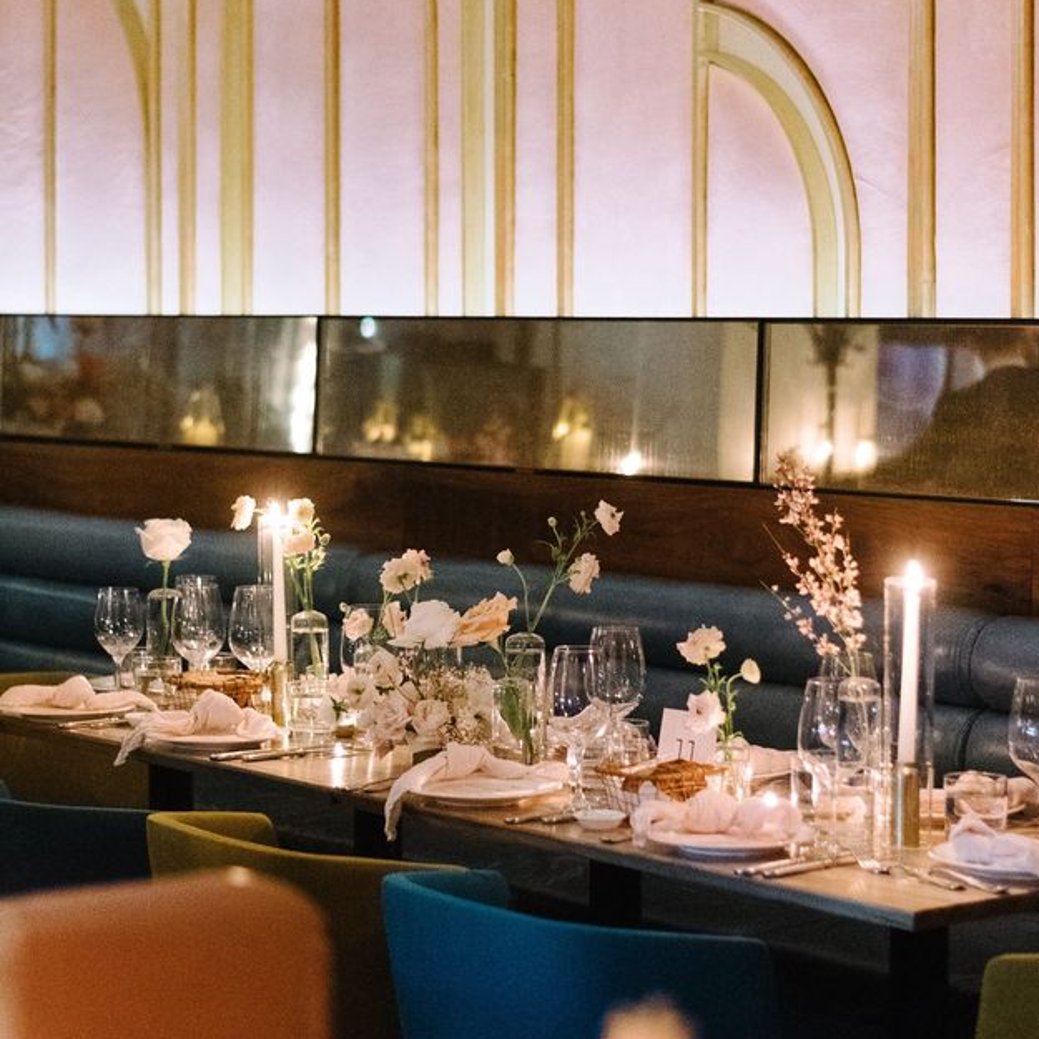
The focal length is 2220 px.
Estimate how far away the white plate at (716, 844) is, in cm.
300.0
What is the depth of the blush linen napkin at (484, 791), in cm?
350.4
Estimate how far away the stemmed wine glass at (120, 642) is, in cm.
426.6
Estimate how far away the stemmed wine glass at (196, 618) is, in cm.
423.4
